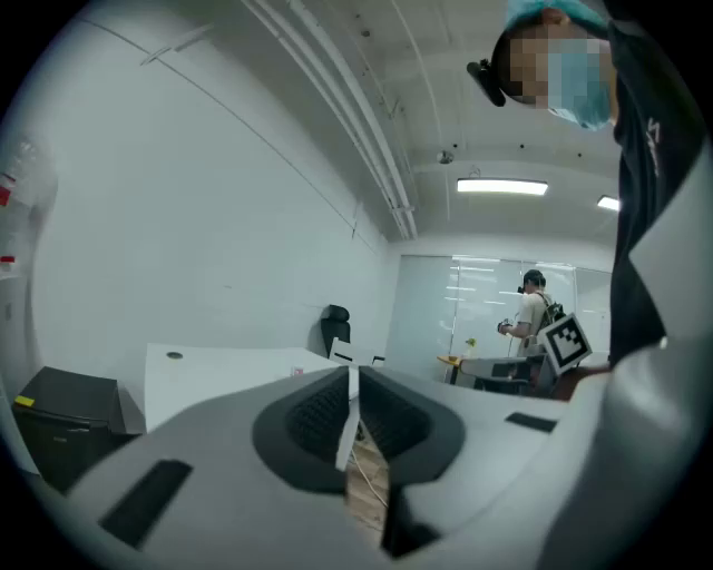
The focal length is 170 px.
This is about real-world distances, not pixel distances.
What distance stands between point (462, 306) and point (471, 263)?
2.561ft

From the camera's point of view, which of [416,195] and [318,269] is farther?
[416,195]

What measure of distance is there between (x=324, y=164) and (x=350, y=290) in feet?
4.941

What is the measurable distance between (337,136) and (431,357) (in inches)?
136.78

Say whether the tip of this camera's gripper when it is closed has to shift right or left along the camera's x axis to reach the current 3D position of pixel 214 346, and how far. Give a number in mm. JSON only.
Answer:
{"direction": "left", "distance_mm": 877}

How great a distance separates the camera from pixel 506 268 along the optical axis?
2276 millimetres

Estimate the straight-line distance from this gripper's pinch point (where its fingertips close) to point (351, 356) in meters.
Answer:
1.202

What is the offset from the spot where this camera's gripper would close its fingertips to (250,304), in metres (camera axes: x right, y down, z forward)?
(-0.730, 0.079, 0.929)

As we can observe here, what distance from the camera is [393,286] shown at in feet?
10.039

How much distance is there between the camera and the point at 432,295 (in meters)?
2.761

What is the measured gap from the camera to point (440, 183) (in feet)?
8.405

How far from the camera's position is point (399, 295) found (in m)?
3.012

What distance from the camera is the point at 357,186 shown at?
211.8cm

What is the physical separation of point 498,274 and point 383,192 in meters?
2.305

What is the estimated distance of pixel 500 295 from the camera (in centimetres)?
224.7

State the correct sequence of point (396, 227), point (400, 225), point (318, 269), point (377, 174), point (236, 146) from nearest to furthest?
point (236, 146)
point (318, 269)
point (377, 174)
point (400, 225)
point (396, 227)

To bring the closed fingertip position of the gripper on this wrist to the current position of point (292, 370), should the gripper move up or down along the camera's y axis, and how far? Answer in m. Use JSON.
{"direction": "down", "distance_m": 0.289}

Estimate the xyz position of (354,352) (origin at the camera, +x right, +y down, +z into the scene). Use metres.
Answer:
(-0.005, 0.505, 1.208)

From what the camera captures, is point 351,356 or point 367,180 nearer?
point 351,356

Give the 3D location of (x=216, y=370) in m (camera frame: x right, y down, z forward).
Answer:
(-0.502, 0.308, 0.466)

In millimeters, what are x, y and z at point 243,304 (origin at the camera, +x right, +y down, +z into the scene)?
(-746, 129, 996)

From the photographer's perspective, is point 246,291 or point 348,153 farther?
point 348,153

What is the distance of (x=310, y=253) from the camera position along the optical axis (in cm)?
150.3

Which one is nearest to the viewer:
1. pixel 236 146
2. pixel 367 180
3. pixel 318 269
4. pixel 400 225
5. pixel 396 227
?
pixel 236 146

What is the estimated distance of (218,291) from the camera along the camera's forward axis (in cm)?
85.0

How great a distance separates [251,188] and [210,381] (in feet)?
3.722

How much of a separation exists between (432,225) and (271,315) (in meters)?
3.138
